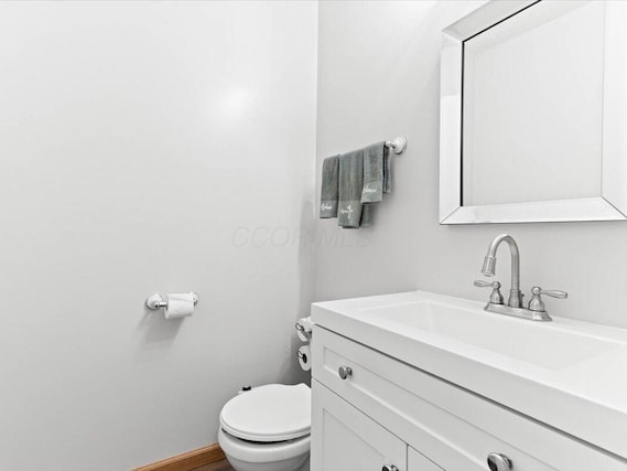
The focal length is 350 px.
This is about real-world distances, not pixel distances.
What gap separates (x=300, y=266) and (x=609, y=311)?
135 cm

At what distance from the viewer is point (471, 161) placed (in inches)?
47.9

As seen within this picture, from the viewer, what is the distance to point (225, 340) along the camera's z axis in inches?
67.9

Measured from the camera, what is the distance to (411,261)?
1408 mm

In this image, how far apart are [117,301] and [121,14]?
1.21m

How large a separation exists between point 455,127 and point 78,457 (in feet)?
6.32

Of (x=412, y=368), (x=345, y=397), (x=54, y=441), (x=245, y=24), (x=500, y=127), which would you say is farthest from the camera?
(x=245, y=24)

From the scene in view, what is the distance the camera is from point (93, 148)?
1.41m

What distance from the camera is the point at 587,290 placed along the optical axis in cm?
92

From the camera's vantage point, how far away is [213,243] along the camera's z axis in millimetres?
1685

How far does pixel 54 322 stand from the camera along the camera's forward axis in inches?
52.7

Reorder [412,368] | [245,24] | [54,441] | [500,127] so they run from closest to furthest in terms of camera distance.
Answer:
[412,368], [500,127], [54,441], [245,24]

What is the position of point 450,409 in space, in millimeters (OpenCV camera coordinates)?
(255, 326, 671)

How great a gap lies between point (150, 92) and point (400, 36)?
110 cm

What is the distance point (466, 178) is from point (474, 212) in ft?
0.43

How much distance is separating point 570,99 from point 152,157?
1.50m

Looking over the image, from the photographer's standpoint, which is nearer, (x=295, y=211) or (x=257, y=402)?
(x=257, y=402)

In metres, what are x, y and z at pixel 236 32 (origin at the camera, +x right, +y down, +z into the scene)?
(-0.39, -1.01, 1.74)

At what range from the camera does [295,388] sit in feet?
5.32

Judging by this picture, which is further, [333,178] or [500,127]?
[333,178]

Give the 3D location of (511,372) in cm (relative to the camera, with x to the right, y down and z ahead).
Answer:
(31, 22, 57)

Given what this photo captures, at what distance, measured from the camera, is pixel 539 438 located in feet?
1.76

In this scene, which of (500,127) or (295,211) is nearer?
(500,127)
